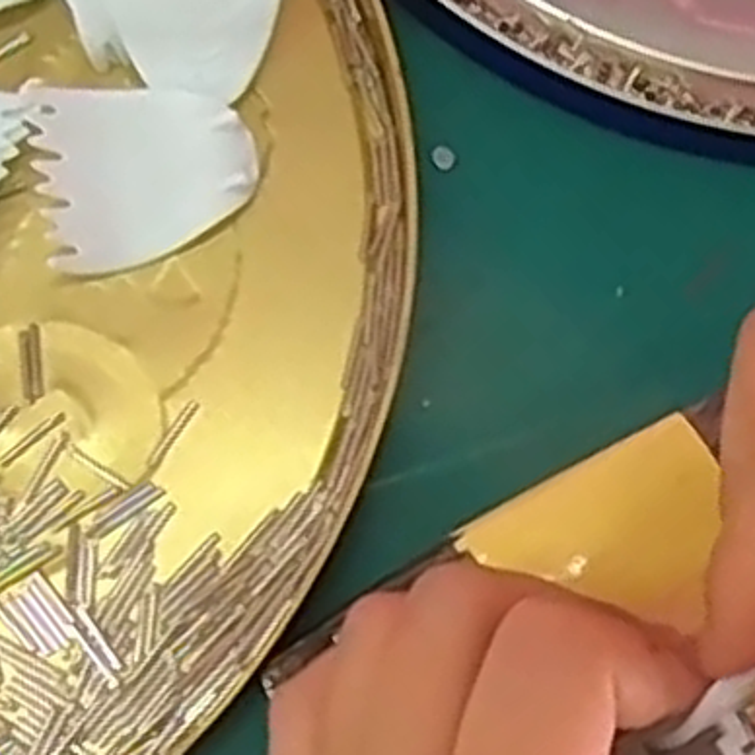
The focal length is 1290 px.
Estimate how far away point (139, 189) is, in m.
0.267
